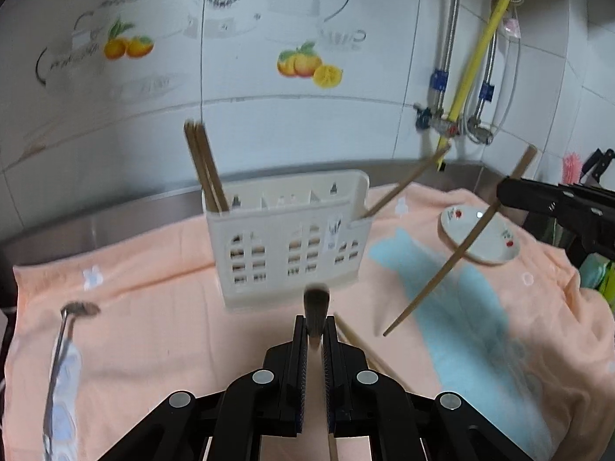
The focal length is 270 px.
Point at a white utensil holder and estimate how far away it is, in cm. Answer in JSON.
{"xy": [292, 232], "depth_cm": 27.4}
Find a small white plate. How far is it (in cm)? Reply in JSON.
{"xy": [496, 244], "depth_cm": 47.4}
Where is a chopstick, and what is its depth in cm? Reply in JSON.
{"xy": [530, 151], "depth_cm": 11.7}
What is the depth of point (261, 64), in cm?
27.9
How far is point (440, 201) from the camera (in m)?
0.524
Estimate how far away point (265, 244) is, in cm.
27.3
